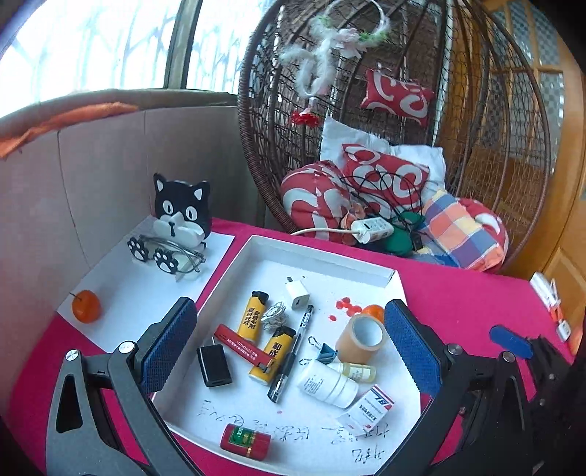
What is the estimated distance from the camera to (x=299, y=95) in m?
0.558

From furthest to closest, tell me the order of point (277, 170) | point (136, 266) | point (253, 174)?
1. point (277, 170)
2. point (253, 174)
3. point (136, 266)

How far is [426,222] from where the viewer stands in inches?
26.68

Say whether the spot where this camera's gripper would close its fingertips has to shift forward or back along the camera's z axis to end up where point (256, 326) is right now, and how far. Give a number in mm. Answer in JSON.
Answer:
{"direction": "forward", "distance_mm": 125}

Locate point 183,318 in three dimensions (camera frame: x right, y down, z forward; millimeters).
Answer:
(-48, 36, 90)

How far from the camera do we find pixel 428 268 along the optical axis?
0.429 metres

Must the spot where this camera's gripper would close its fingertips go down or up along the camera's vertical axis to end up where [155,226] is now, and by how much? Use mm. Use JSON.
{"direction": "up", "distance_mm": 57}

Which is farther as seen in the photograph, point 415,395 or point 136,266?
point 136,266

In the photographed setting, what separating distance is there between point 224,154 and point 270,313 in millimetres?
650

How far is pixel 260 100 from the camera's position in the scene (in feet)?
1.603

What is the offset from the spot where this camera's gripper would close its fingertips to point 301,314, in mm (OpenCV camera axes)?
(16, 68, 166)

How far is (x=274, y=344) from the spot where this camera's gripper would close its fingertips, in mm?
137

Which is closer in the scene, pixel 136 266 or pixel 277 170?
pixel 136 266

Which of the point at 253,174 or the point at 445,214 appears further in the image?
the point at 445,214

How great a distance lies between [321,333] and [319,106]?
84.2cm

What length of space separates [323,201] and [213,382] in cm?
39.5

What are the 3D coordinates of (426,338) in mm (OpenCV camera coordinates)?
(55, 40, 72)

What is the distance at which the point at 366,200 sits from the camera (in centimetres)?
77.0

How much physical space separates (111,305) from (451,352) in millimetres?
362

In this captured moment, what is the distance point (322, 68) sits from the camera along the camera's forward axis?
1.458ft

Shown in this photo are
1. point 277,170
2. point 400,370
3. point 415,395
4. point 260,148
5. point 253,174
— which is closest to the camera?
point 415,395

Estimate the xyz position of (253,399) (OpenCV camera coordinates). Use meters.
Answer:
(-0.037, 0.165, 0.189)

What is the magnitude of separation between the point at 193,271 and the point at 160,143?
291 millimetres

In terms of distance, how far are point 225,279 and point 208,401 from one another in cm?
15.8

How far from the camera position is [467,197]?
70.8cm

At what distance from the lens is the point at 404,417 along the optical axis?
0.538 ft

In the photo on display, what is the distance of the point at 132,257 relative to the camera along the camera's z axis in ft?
1.034
